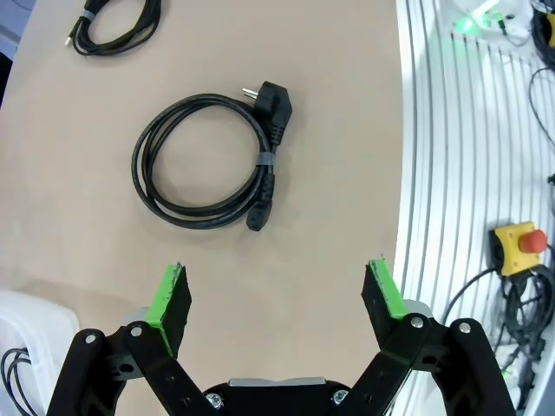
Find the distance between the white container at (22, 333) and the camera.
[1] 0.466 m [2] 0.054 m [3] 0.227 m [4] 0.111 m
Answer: [3] 0.227 m
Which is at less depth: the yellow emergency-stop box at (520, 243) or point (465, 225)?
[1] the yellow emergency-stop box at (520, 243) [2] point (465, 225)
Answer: [1] the yellow emergency-stop box at (520, 243)
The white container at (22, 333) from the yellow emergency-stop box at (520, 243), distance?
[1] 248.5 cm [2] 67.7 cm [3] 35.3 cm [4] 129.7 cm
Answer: [2] 67.7 cm
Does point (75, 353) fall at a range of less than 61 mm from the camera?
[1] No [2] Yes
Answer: [1] No
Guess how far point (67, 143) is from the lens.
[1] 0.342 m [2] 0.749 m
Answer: [1] 0.342 m
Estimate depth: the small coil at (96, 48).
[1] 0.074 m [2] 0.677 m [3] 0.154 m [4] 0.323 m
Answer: [4] 0.323 m
